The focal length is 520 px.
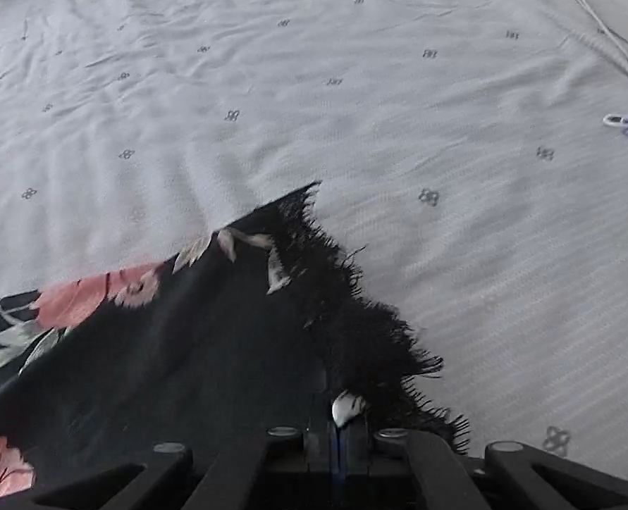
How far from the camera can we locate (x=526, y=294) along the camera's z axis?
0.23 meters

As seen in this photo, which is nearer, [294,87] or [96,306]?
[96,306]

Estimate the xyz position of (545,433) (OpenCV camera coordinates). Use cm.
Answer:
(9.2, 7.1, 18.7)

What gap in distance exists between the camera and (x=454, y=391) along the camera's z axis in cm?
21.0

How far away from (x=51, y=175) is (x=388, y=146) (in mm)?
257

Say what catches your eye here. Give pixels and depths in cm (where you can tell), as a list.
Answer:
- charging cable (612, 35)
- pants (98, 352): 23.2 cm
- frayed black hem (366, 324)

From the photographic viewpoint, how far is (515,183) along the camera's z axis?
0.939 feet

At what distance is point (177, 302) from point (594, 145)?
26.7 centimetres

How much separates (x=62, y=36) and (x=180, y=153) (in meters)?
0.41

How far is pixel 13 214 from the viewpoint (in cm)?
34.7

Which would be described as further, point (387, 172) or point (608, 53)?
point (608, 53)

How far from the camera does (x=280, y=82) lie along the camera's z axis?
1.329 ft

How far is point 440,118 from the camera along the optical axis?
13.33 inches

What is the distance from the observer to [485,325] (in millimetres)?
229

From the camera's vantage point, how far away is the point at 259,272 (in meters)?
0.24

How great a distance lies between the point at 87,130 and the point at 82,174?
2.60 inches

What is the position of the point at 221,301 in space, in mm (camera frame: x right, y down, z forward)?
(-43, 21, 240)

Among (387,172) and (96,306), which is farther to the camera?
(387,172)
